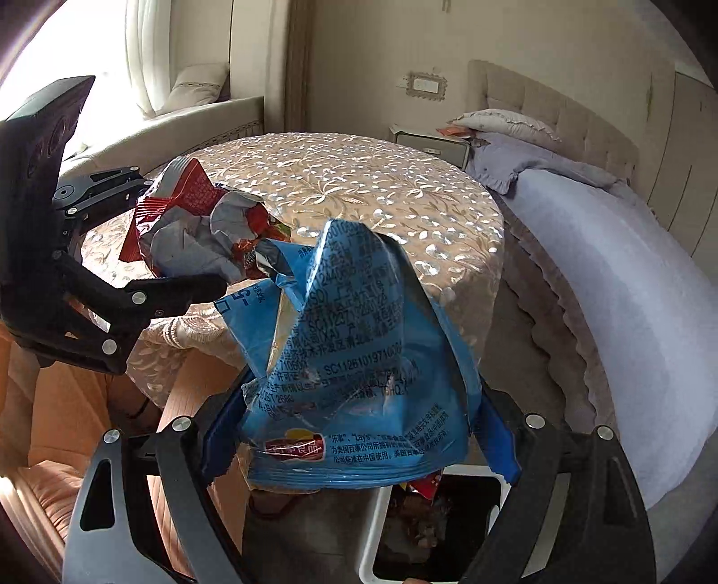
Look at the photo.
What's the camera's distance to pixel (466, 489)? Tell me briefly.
The image puts pixel (466, 489) at a depth of 0.381m.
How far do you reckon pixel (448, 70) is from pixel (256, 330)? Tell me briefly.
The real-world distance between pixel (448, 70) and pixel (256, 330) is approximately 2.071m.
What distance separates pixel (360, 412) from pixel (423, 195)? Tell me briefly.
The distance from pixel (360, 412) to pixel (423, 195) is 0.374m.
